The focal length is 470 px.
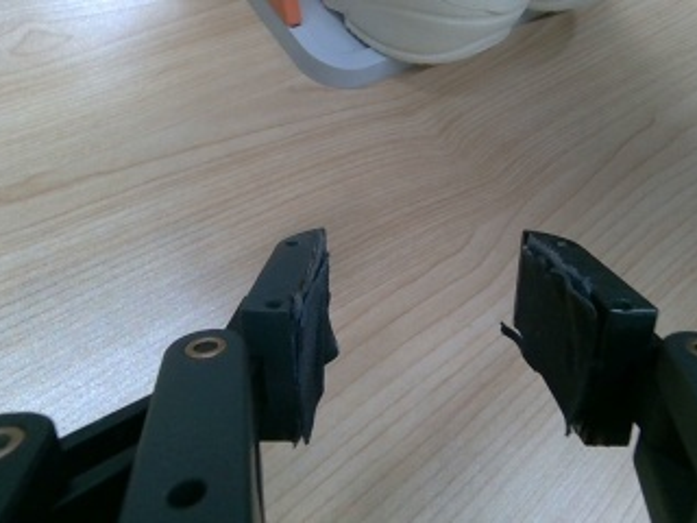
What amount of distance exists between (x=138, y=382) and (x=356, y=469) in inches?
2.91

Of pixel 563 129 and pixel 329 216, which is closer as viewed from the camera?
pixel 329 216

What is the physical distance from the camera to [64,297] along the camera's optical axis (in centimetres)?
15.4

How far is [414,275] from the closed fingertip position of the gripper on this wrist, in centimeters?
7.7

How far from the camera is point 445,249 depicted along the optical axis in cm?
19.5

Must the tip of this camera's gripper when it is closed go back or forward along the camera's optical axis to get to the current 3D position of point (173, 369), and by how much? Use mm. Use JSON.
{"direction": "back", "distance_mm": 42}

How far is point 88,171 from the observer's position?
0.563ft

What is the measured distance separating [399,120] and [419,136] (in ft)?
0.037

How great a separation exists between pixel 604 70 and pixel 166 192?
0.254 meters

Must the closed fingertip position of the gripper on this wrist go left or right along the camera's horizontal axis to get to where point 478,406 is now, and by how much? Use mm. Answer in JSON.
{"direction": "right", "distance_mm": 31}

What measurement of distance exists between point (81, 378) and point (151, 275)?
0.122ft

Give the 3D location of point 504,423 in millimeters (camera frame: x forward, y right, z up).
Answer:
(172, 58, -60)

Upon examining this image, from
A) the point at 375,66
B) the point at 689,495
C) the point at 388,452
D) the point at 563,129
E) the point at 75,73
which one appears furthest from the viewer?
the point at 563,129

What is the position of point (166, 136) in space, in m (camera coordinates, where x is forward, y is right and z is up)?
(0.184, -0.069, 0.048)

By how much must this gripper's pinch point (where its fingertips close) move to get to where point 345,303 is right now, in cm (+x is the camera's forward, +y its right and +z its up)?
(6.4, -1.8, -1.4)

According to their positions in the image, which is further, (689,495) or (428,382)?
(428,382)

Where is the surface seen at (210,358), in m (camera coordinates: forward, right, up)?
(0.071, -0.020, -0.014)

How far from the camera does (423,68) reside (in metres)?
0.233

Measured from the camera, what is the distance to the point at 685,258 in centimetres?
22.8

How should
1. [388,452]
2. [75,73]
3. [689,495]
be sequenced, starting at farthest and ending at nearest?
[75,73], [388,452], [689,495]

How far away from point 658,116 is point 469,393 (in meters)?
0.216

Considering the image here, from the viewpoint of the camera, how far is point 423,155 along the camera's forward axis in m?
0.211

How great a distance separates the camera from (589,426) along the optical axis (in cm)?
7.8

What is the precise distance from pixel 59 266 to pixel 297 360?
0.116 m

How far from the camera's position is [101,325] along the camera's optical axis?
153 mm

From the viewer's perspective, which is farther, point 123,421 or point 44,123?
point 44,123

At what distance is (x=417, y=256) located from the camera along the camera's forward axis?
19.1 centimetres
